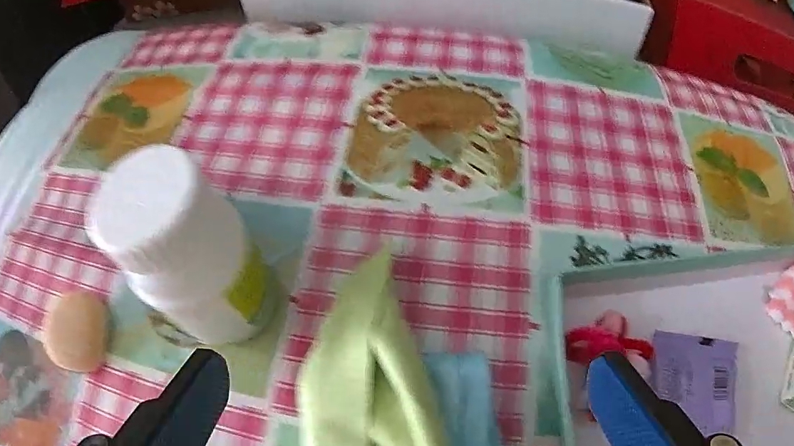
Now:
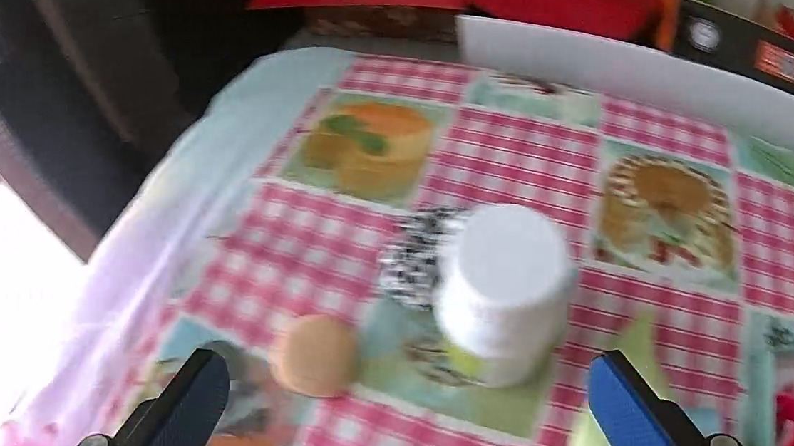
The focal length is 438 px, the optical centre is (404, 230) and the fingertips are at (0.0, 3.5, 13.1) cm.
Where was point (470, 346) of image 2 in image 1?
[145, 299]
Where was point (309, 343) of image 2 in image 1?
[67, 320]
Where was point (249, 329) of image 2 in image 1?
[32, 315]
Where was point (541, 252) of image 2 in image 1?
[162, 187]
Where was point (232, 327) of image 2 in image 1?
[20, 316]
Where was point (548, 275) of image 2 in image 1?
[169, 212]
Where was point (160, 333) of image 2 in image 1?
out of view
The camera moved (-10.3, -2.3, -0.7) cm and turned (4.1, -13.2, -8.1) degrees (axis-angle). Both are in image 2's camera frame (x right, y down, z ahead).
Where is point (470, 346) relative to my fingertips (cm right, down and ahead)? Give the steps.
Same point in image 1: (145, 299)
Lens distortion: too large to triangulate
Estimated depth ≈ 18.8 cm
Right of the camera = (x - centre x) × depth / focal length = (470 - 404) × 18.8 / 438 = 2.8 cm
Down from the camera = (y - centre y) × depth / focal length = (346 - 230) × 18.8 / 438 = 5.0 cm
From the fingertips = (right, down, depth) - fingertips = (2.8, 5.0, 18.8) - (0.0, 3.5, 13.1) = (2.8, 1.5, 5.7) cm
Between the fingers? no
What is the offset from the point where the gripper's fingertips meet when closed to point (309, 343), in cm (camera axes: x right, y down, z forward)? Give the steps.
Same point in image 1: (67, 320)
Lens distortion: too large to triangulate
Estimated depth ≈ 24.7 cm
Right of the camera ≈ -5.6 cm
Down from the camera ≈ 6.6 cm
From the fingertips = (right, down, depth) - fingertips = (-5.6, 6.6, 24.7) - (0.0, 3.5, 13.1) = (-5.6, 3.1, 11.6) cm
Between the fingers? no
